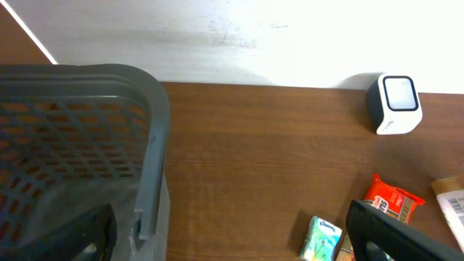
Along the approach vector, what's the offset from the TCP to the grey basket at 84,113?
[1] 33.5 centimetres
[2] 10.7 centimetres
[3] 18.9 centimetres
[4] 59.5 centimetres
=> 3
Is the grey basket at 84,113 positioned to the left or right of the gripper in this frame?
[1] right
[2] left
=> 2
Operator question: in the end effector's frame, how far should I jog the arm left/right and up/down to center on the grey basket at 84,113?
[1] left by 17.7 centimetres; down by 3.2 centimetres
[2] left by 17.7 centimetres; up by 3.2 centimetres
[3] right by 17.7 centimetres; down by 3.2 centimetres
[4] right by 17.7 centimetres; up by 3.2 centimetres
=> 1
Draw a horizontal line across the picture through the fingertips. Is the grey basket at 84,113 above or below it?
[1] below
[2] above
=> 2
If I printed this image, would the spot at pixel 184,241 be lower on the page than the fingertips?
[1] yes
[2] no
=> 1
